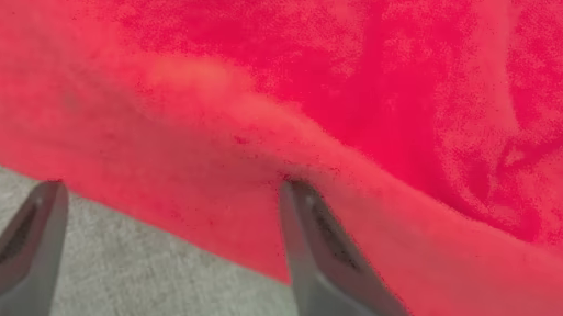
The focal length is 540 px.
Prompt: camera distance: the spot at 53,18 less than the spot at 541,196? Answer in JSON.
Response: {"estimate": true}

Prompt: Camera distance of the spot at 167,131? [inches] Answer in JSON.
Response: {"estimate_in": 4.2}

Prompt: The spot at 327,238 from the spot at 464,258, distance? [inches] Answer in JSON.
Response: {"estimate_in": 1.6}

